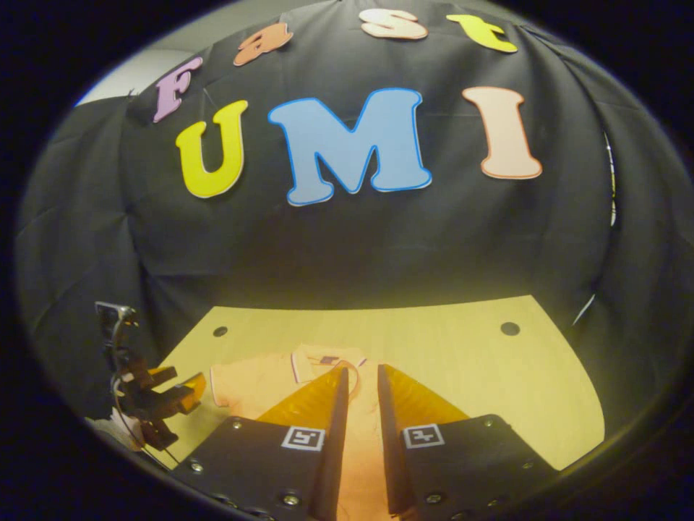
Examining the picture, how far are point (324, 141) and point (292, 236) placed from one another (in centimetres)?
29.1

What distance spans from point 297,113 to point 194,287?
75.9cm

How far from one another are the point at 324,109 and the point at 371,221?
0.351 metres

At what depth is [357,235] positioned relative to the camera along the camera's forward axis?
0.585m

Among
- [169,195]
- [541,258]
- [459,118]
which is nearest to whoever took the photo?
[459,118]

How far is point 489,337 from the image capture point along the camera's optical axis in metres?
0.455

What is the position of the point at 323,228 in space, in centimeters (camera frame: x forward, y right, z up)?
(58.8, -6.1, 9.4)

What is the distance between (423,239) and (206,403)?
0.692 metres

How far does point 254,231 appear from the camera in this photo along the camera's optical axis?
61.4cm

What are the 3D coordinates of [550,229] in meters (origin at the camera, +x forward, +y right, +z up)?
(0.455, 0.563, 0.104)

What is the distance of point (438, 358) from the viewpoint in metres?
0.437

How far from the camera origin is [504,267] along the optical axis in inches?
21.54

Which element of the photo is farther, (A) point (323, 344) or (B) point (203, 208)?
(B) point (203, 208)

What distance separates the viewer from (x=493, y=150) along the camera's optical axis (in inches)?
16.95

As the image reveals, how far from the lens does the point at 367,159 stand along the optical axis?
1.650ft

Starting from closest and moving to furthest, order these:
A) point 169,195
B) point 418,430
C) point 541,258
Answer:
point 418,430, point 541,258, point 169,195

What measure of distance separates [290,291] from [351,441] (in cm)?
50.5

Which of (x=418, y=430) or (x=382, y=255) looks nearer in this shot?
(x=418, y=430)

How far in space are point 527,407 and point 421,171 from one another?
623mm

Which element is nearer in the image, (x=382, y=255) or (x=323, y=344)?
(x=323, y=344)

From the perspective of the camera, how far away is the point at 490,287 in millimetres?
580

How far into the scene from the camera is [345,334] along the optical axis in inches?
22.41

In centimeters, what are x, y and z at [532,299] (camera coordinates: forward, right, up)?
(54.4, 57.6, -13.3)
